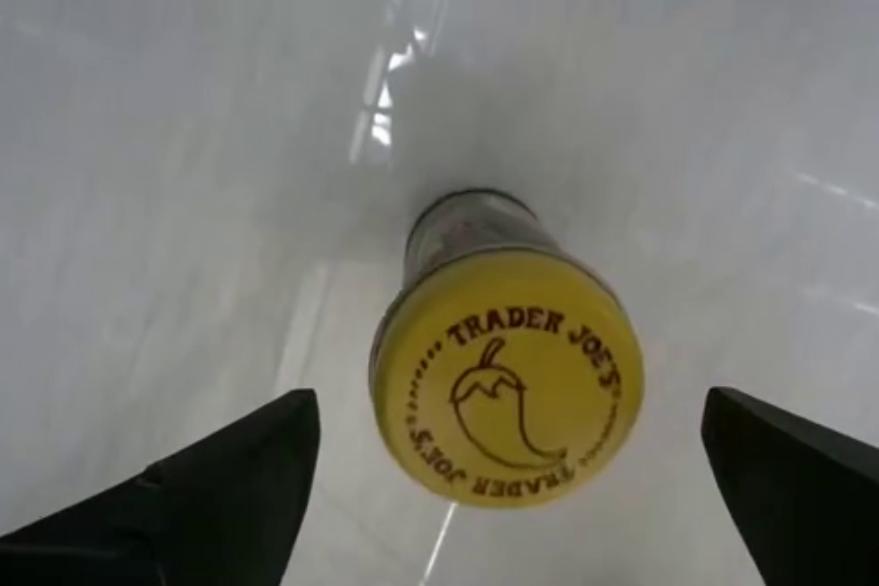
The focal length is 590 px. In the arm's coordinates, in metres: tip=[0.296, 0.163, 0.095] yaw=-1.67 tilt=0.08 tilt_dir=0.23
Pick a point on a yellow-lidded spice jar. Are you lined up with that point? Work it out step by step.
Yellow-lidded spice jar: at (506, 399)
Spot straight below the gripper: (526, 421)
Error right in the image ≈ -0.004 m
Error up in the image ≈ 0.009 m
Image right, in the arm's axes = (cos(yaw), sin(yaw)) = (cos(-1.67), sin(-1.67)) = (-0.099, -0.995)
Image up, in the arm's axes = (-sin(yaw), cos(yaw)) = (0.995, -0.099)
Move = error right * image right + error up * image up = -0.004 * (-0.099, -0.995) + 0.009 * (0.995, -0.099) = (0.009, 0.003) m
Goal = tip + move = (0.296, 0.163) + (0.009, 0.003) = (0.305, 0.166) m
Length of the move = sqrt(0.009^2 + 0.003^2) = 0.009 m
Lined up (within 0.02 m)? 0.009 < 0.02, so yes
